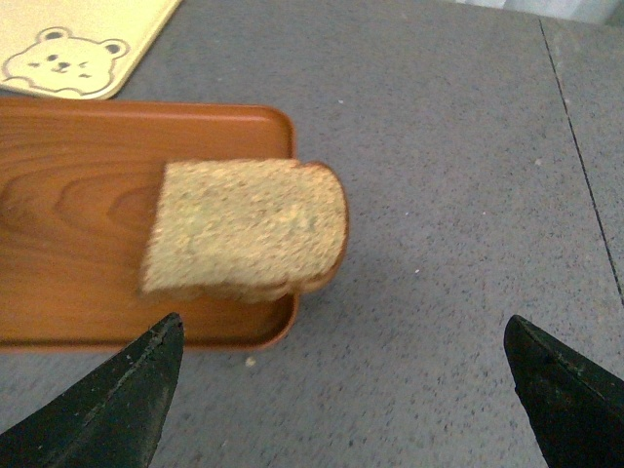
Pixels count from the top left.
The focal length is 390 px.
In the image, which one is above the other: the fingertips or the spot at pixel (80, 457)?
The fingertips appear above the spot at pixel (80, 457) in the image.
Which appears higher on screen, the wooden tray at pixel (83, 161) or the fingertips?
The wooden tray at pixel (83, 161) is higher in the picture.
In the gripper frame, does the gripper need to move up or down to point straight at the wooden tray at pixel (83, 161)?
Go down.
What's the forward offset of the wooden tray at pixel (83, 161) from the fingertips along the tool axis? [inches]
9 in more.
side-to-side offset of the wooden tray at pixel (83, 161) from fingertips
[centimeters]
Best guess: 20 cm left.
